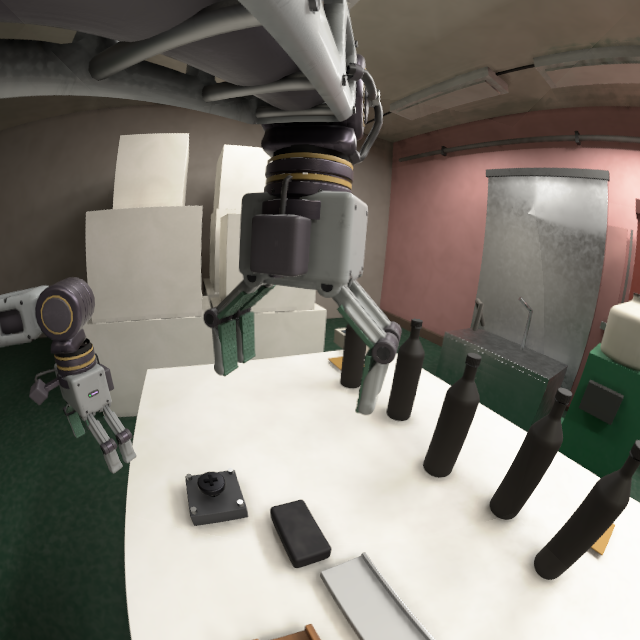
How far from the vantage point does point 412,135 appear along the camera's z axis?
3917 millimetres

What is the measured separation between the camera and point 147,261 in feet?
5.39

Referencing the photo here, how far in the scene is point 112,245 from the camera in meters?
1.50

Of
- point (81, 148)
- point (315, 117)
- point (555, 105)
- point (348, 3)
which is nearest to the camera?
point (315, 117)

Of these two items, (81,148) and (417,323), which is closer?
(417,323)

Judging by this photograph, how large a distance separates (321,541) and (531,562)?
426mm

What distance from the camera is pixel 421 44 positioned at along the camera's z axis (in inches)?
61.72

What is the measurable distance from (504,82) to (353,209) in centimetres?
335.3

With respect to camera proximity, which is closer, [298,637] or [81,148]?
[298,637]

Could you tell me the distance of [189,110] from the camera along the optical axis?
2963 mm

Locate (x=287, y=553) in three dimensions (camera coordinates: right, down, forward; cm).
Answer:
(-5.5, 39.7, 37.0)

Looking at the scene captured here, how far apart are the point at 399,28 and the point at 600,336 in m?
3.32

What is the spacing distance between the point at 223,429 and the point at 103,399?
44.6 cm

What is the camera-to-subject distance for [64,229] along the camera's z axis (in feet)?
8.82

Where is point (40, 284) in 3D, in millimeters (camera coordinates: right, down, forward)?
(-4027, -511, 2689)

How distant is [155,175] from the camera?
6.485 feet

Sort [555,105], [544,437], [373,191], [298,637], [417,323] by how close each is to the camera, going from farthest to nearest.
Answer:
[373,191] > [555,105] > [417,323] > [544,437] > [298,637]

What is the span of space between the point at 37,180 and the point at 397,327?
4916mm

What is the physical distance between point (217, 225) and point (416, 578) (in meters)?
2.79

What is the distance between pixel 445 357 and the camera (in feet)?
8.91

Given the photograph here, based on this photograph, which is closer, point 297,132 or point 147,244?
point 297,132

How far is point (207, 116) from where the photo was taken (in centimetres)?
310.5

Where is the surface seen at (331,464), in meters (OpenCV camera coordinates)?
(0.027, 0.345, 0.622)
